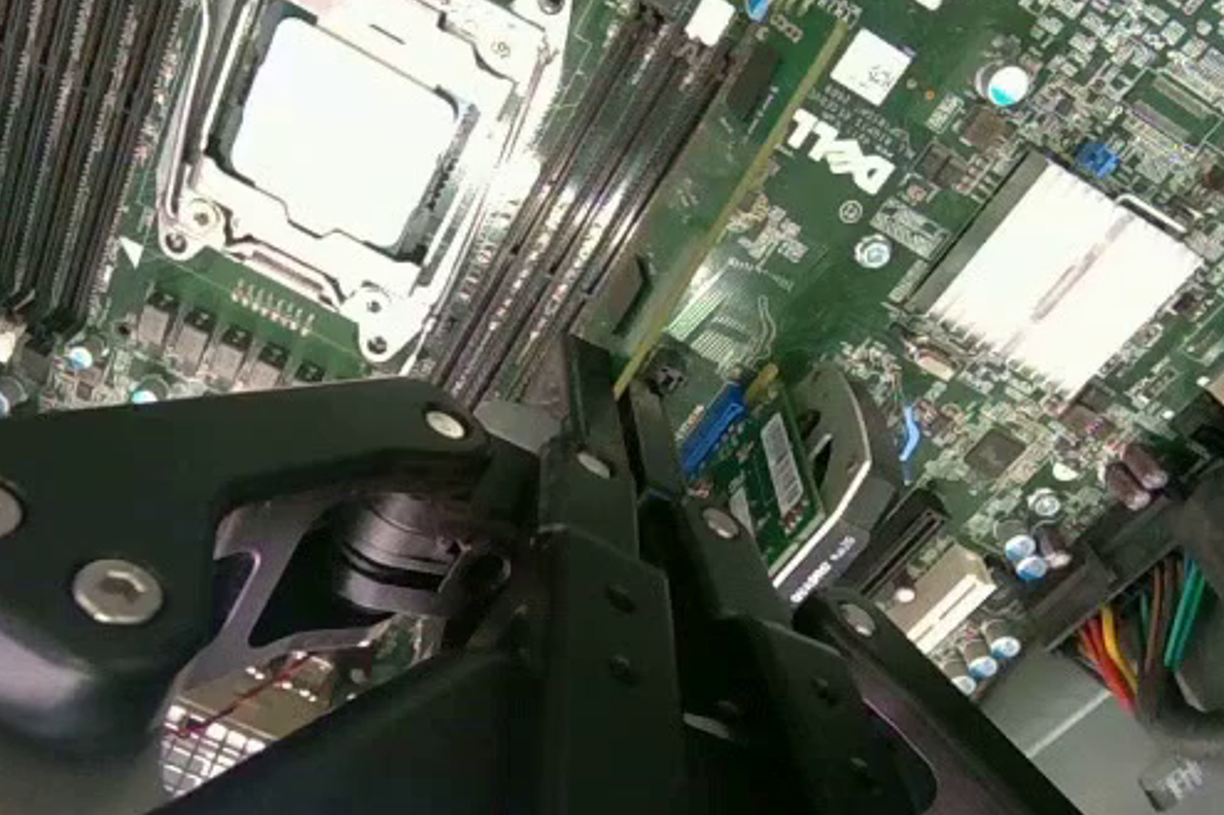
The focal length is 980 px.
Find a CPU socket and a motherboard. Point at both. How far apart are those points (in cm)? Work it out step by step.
CPU socket: pixel (362, 95), depth ≈ 21.6 cm
Motherboard: pixel (918, 169), depth ≈ 21.9 cm
Difference across the image ≈ 12.5 cm
Depth difference = 21.9 − 21.6 = 0.3 cm
Distance = √(difference across the image² + depth difference²) = √(12.5² + 0.3²) = 12.5 cm
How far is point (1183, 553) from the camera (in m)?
0.238
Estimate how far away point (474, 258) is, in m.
0.238
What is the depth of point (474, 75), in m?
0.213
